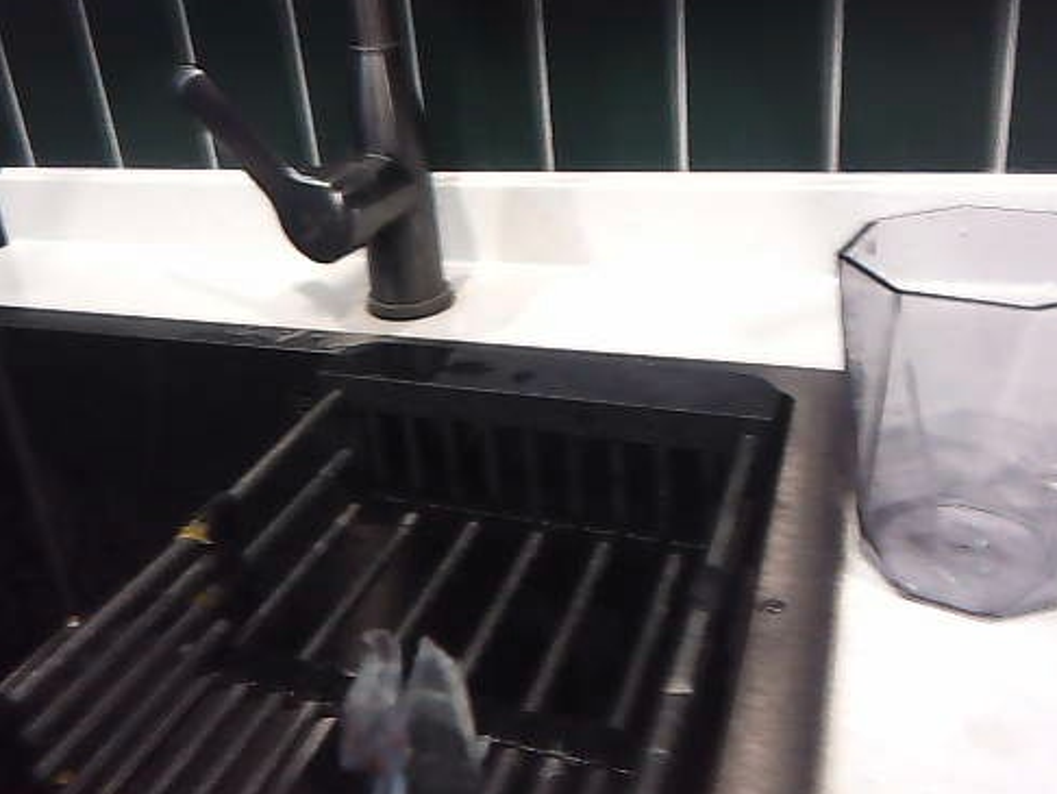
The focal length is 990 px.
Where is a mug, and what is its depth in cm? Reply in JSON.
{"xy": [995, 405], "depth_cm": 25.1}
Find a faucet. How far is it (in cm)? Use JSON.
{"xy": [375, 185], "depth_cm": 48.2}
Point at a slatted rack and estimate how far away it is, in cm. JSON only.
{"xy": [529, 557], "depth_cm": 43.7}
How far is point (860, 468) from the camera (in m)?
0.295
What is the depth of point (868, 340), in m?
0.271
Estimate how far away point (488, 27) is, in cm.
54.9
